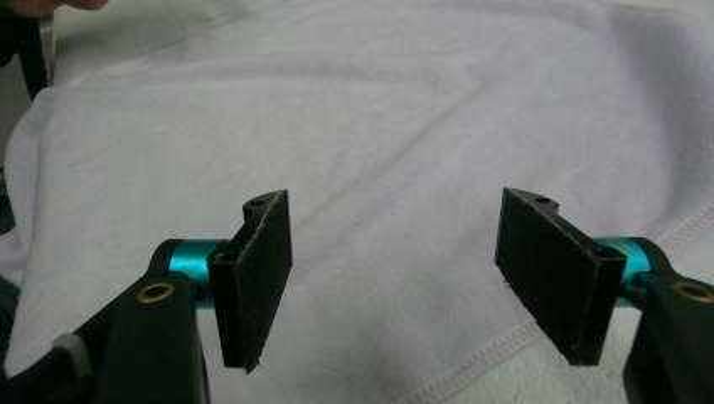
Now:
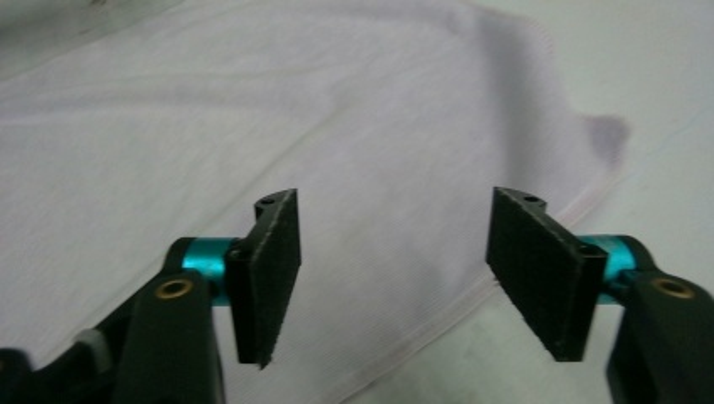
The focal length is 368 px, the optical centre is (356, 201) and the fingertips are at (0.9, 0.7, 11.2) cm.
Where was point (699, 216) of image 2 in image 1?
out of view
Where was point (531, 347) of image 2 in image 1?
out of view
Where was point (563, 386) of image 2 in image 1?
out of view
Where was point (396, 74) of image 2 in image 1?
[532, 60]
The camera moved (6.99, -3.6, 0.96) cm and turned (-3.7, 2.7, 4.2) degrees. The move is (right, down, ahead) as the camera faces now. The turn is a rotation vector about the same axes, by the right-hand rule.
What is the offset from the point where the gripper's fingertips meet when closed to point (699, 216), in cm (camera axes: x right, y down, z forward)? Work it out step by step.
In image 1: out of view, so can't triangulate
Depth ≈ 14.8 cm
Right of the camera ≈ 14.0 cm
Down from the camera ≈ 0.6 cm
From the fingertips = (right, down, depth) − fingertips = (14.0, 0.6, 14.8) − (0.9, 0.7, 11.2) = (13.1, -0.1, 3.6) cm
Would closing now pinch that exact spot? no
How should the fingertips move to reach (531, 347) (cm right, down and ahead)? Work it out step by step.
In image 1: out of view, so can't triangulate
Depth ≈ 12.8 cm
Right of the camera = (x − centre x) × depth ÷ focal length = (531 − 356) × 12.8 ÷ 368 = 6.1 cm
Down from the camera = (y − centre y) × depth ÷ focal length = (347 − 201) × 12.8 ÷ 368 = 5.1 cm
From the fingertips = (right, down, depth) − fingertips = (6.1, 5.1, 12.8) − (0.9, 0.7, 11.2) = (5.2, 4.4, 1.6) cm
Would closing now pinch that exact spot? no
